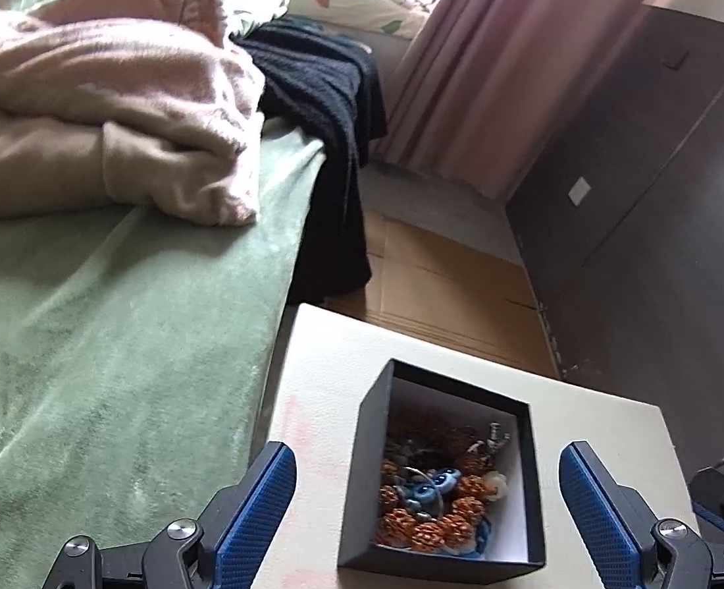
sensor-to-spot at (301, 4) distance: 1250 millimetres
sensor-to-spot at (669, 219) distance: 803 millimetres
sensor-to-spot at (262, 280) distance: 342 millimetres
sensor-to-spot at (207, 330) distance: 280 millimetres
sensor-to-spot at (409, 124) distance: 1437 millimetres
